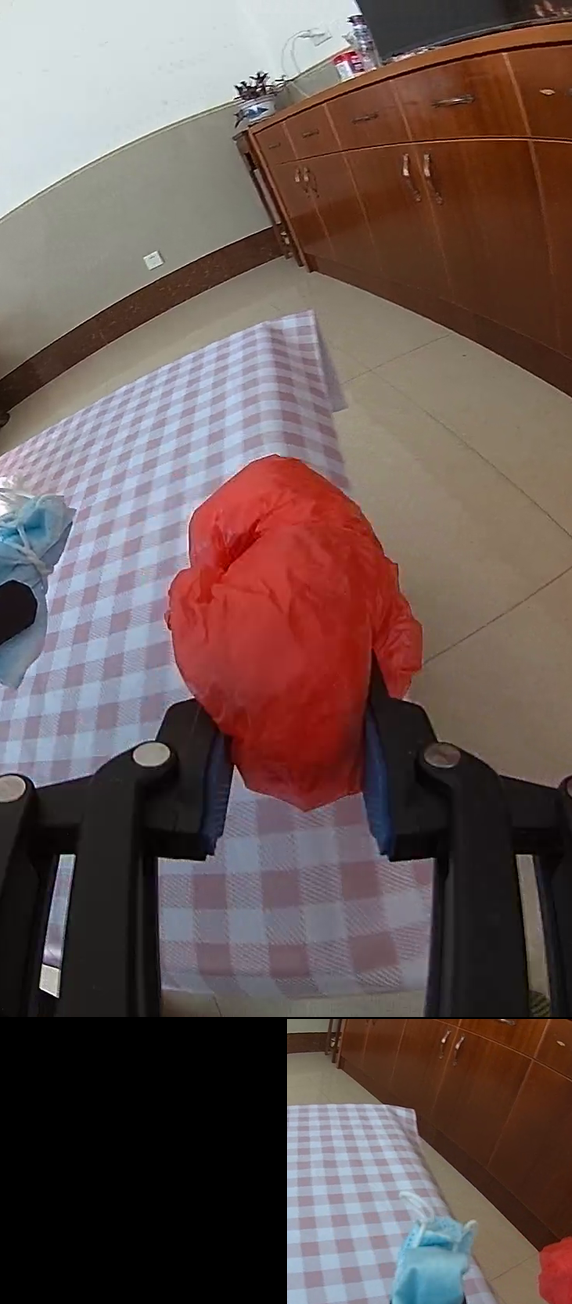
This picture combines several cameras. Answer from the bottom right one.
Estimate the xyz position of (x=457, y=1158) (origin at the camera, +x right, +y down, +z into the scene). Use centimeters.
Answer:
(11.6, -1.3, 123.3)

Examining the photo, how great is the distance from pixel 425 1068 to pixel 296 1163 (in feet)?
3.629

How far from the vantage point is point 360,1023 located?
5.759 ft

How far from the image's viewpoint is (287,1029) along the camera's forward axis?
7.056 ft

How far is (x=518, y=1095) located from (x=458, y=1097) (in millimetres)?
292

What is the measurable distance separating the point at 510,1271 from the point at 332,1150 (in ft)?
2.371

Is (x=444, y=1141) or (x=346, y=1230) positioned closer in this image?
(x=346, y=1230)

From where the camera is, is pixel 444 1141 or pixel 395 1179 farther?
pixel 444 1141

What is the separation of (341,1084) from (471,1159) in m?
1.096

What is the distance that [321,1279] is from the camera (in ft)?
0.636

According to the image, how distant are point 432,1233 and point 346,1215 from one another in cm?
15.5

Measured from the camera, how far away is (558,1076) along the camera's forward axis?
2.703 feet

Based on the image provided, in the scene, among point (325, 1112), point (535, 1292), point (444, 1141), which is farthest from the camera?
point (444, 1141)

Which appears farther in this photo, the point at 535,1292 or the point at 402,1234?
the point at 535,1292

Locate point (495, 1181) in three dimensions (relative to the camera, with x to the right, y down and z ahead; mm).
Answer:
(247, 71, 1085)

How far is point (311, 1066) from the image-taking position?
2053 millimetres

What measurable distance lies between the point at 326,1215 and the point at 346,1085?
1.710m

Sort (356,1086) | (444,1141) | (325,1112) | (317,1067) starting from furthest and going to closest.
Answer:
1. (317,1067)
2. (356,1086)
3. (444,1141)
4. (325,1112)

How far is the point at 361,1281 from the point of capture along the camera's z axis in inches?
7.95

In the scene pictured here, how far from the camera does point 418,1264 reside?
87mm

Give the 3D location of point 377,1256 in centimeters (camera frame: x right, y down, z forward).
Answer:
(-4.2, 7.5, 22.5)

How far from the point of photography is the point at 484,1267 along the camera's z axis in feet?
2.752

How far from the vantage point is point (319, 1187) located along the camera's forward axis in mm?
278
